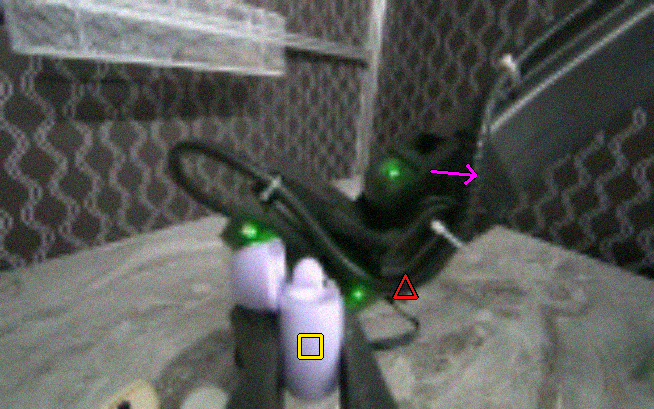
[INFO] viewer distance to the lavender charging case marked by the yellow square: 7.6 cm
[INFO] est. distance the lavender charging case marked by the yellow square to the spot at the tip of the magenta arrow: 11.4 cm
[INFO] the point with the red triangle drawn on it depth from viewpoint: 15.8 cm
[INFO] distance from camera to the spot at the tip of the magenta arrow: 13.5 cm
